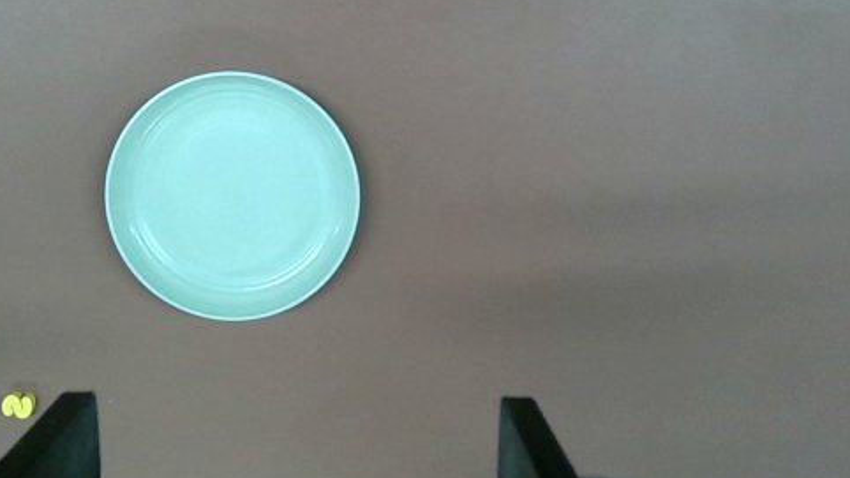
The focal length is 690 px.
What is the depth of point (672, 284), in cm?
58.2
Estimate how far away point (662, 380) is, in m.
0.592
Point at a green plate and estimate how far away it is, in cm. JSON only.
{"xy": [235, 193], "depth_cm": 55.4}
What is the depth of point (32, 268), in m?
0.561
